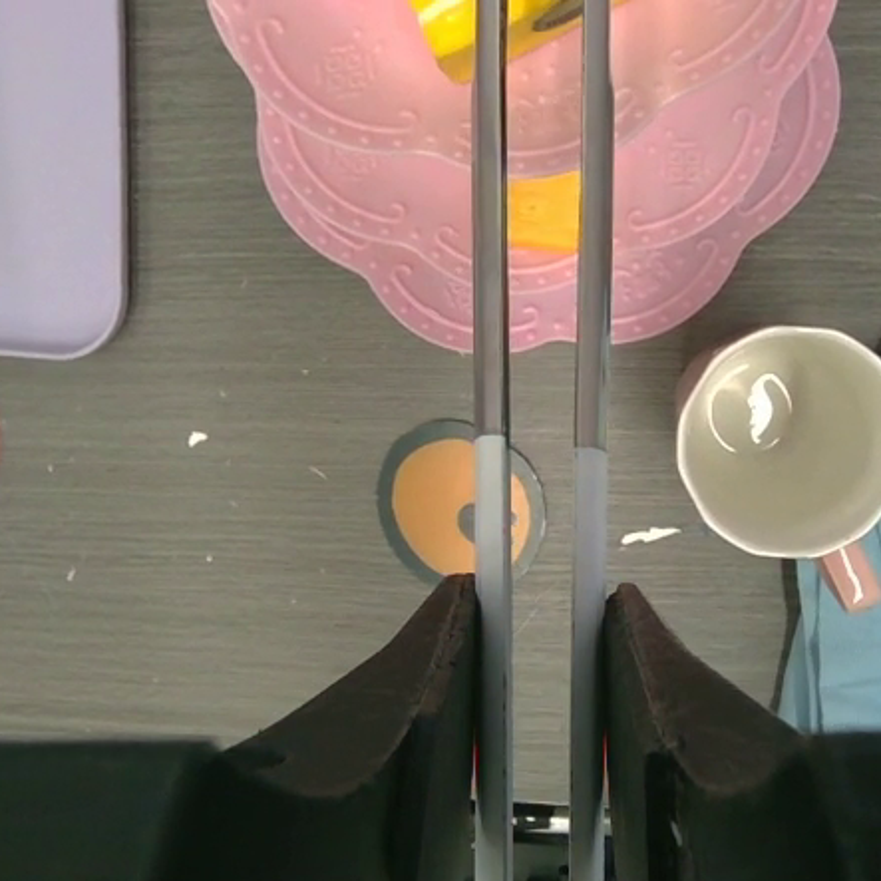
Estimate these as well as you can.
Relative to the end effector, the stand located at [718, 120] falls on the right.
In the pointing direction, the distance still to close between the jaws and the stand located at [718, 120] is 19.5 cm.
